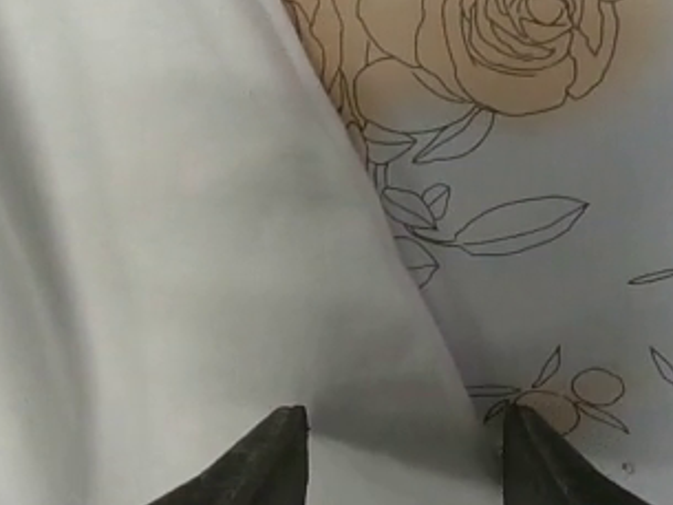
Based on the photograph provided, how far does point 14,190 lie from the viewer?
152mm

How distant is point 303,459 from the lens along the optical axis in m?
0.136

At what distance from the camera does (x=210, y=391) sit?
16.3 cm

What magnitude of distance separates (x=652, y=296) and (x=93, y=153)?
0.297ft

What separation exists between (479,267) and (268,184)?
3.5 centimetres

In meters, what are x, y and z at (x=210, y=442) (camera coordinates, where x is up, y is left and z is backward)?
(-0.037, 0.024, -0.170)

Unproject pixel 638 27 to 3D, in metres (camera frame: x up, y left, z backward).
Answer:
(0.029, -0.039, -0.110)

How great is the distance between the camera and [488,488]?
6.16 inches

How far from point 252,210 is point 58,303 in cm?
4.6

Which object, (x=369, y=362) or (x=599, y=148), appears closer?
(x=599, y=148)

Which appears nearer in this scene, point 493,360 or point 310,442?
point 493,360

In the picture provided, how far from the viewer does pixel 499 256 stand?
0.132 m

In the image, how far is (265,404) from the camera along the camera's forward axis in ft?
0.527

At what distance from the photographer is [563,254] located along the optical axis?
12.9 centimetres

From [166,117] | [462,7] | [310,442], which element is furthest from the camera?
[310,442]

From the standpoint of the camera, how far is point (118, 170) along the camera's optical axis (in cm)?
14.4

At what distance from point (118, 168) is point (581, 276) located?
0.247 ft

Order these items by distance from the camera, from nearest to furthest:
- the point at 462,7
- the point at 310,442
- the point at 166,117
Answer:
the point at 462,7 < the point at 166,117 < the point at 310,442

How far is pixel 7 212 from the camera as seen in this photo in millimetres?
154

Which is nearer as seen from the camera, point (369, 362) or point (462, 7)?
point (462, 7)

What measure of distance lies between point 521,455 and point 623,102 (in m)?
0.051

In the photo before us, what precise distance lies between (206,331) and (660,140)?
8.3 cm

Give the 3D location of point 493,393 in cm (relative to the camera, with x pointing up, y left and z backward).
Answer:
(-2.4, -2.7, -14.5)
